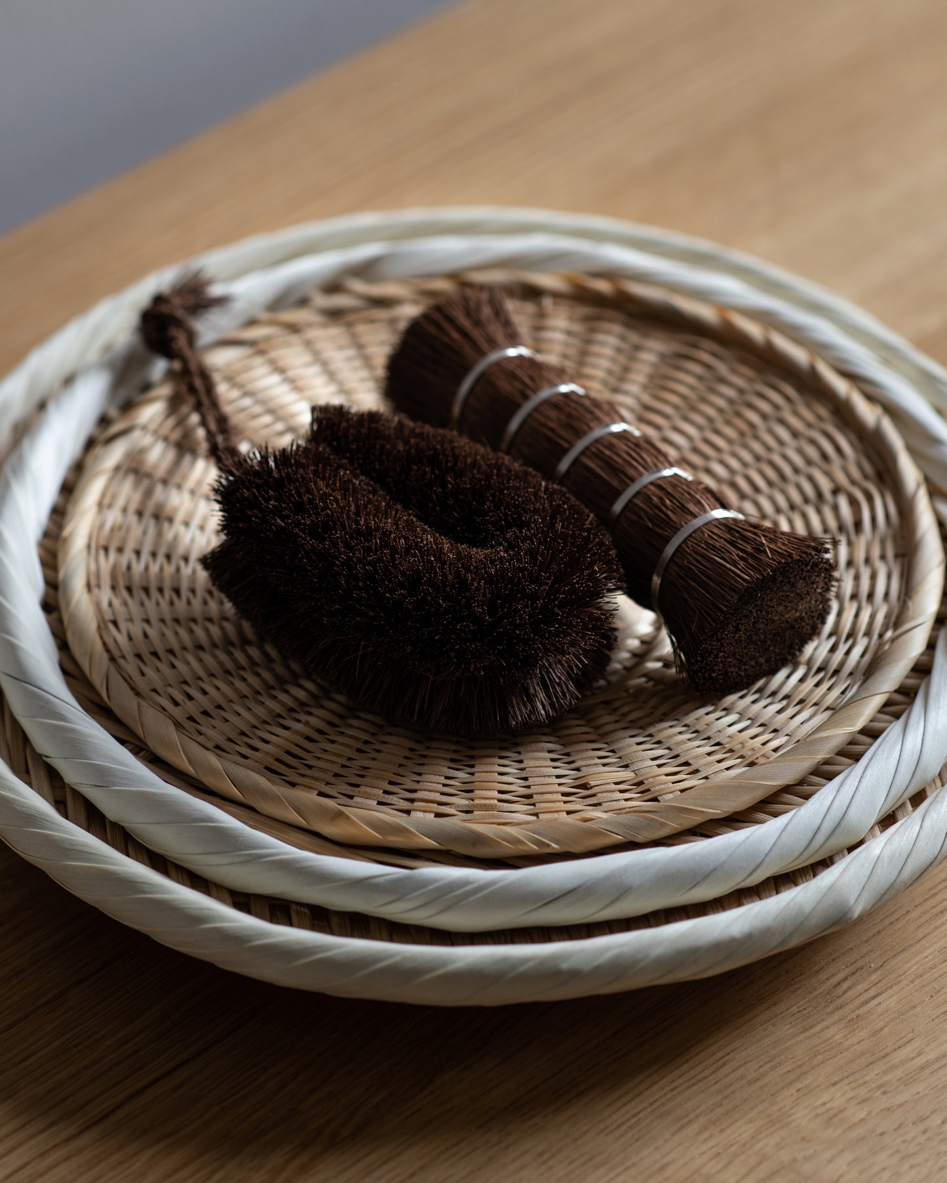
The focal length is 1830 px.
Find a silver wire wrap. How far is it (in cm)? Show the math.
Pixel: (677, 543)
Opposite edges: (651, 606), (716, 510)
Size in pixels = √((716 - 651)² + (606 - 510)²) = 116 px
Physical size ≈ 2.8 cm
Depth = focal length × physical size / size in pixels = 1830 × 2.8 / 116 = 44.2 cm
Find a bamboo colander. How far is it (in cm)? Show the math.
Pixel: (639, 705)
Opposite edges: (65, 622), (941, 551)
Size in pixels = √((941 - 65)² + (622 - 551)²) = 879 px
Physical size ≈ 22.4 cm
Depth = focal length × physical size / size in pixels = 1830 × 22.4 / 879 = 46.6 cm
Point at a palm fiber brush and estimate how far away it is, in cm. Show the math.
Pixel: (404, 557)
Opposite edges: (141, 327), (592, 682)
Size in pixels = √((592 - 141)² + (682 - 327)²) = 574 px
Physical size ≈ 13.7 cm
Depth = focal length × physical size / size in pixels = 1830 × 13.7 / 574 = 43.7 cm
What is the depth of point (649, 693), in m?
0.460
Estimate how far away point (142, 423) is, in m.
0.507
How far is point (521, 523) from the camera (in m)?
0.435
